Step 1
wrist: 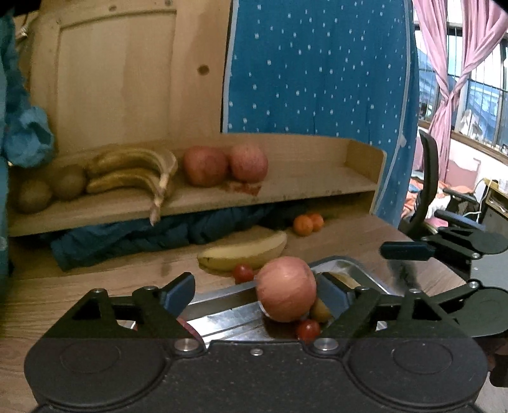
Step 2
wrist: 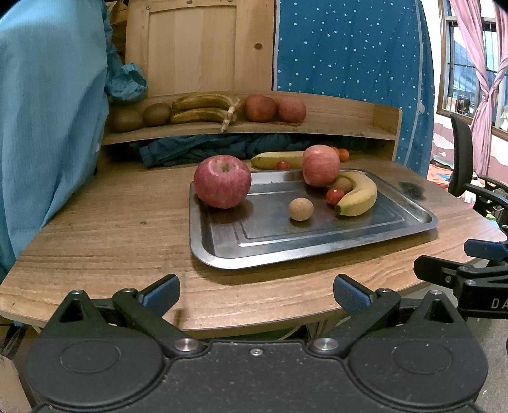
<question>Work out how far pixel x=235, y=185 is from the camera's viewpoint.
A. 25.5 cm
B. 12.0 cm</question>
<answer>A. 25.5 cm</answer>
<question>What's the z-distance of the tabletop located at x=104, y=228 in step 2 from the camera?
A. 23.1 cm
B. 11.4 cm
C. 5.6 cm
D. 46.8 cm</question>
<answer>A. 23.1 cm</answer>
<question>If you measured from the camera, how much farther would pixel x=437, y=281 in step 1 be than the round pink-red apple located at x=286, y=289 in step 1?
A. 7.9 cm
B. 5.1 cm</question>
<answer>A. 7.9 cm</answer>
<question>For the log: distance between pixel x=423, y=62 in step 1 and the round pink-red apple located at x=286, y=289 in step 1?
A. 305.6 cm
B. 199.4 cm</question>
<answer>A. 305.6 cm</answer>
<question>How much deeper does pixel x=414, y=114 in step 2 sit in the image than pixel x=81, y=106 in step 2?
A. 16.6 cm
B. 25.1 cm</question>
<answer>B. 25.1 cm</answer>
